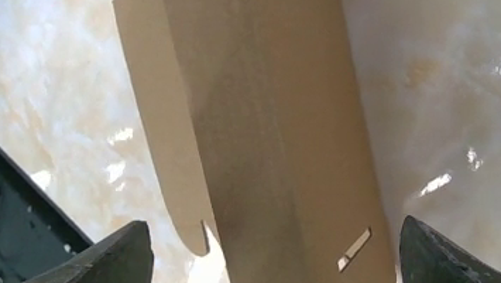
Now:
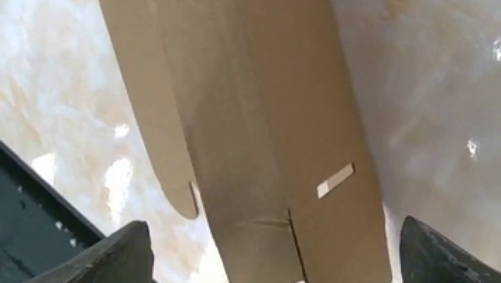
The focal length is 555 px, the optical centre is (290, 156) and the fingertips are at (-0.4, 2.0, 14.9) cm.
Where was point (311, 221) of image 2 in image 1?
out of view
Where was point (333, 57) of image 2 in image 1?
[355, 121]
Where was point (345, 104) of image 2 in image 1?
[363, 167]
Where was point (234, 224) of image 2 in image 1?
out of view
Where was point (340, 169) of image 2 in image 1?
[359, 236]
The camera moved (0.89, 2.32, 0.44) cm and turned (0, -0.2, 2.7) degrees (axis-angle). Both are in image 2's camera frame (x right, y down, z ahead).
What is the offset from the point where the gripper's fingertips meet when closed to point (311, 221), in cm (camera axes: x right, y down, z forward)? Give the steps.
Match in image 1: out of view, so can't triangulate
Estimated depth ≈ 17.2 cm
Right of the camera = (x - centre x) × depth / focal length = (311 - 290) × 17.2 / 555 = 0.7 cm
Down from the camera = (y - centre y) × depth / focal length = (221 - 156) × 17.2 / 555 = 2.0 cm
From the fingertips = (right, down, depth) - fingertips = (0.7, 2.0, 17.2) - (-0.4, 2.0, 14.9) = (1.1, 0.0, 2.3) cm
Between the fingers? maybe
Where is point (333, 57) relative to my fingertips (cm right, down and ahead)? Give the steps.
Match in image 1: (355, 121)
Lens distortion: small
Without the rotation = (355, 121) rotated by (0, 0.2, -2.7) degrees = (355, 118)
Parallax in y = 118 - 57 = 61 px
Pixels from centre = 118 - 156 = -38 px
Depth = (focal length × move down - pixels from centre × move ahead) / parallax = (555 × 2.32 - (-38) × 0.44) / 61 = (1287.6 - (-16.72)) / 61 = 1304.32 / 61 = 21.4 cm
Right of the camera = (x - centre x) × depth / focal length = (333 - 290) × 21.4 / 555 = 1.7 cm
Down from the camera = (y - centre y) × depth / focal length = (57 - 156) × 21.4 / 555 = -3.8 cm
From the fingertips = (right, down, depth) - fingertips = (1.7, -3.8, 21.4) - (-0.4, 2.0, 14.9) = (2.1, -5.8, 6.5) cm
Between the fingers? no
